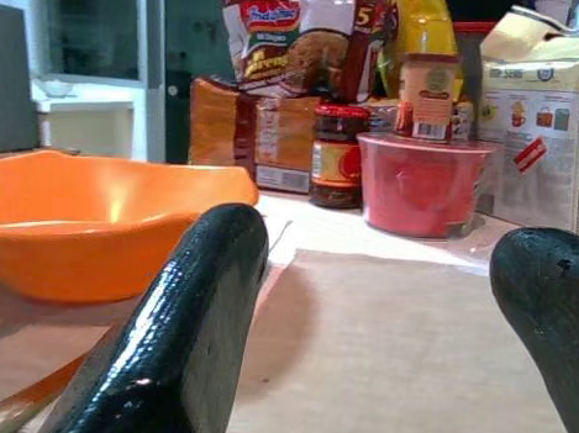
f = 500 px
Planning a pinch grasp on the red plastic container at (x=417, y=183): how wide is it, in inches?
Around 4.1 inches, I'd say.
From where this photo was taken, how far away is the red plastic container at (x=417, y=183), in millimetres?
About 441 millimetres from the camera.
